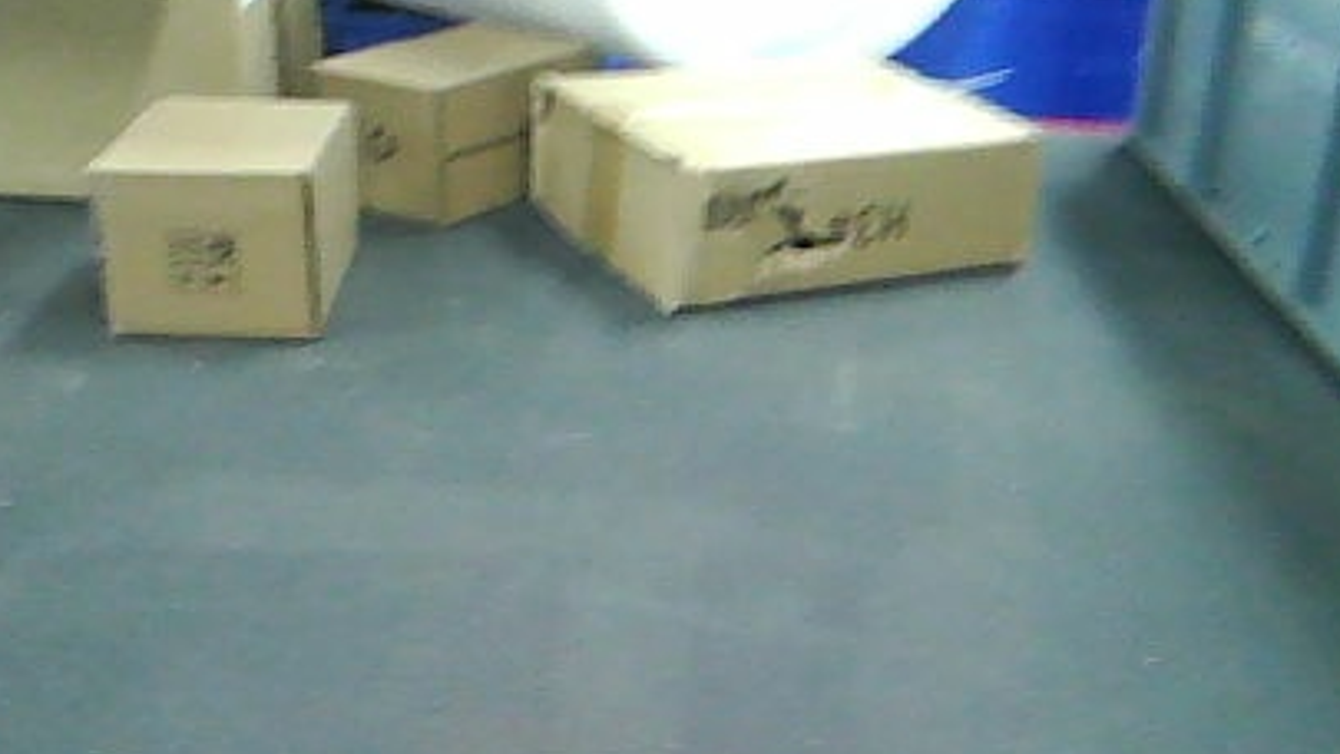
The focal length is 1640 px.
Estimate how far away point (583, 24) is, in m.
1.112
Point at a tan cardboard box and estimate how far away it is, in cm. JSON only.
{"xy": [719, 186], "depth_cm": 90.4}
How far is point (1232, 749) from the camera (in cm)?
56.5
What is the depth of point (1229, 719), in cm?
58.1
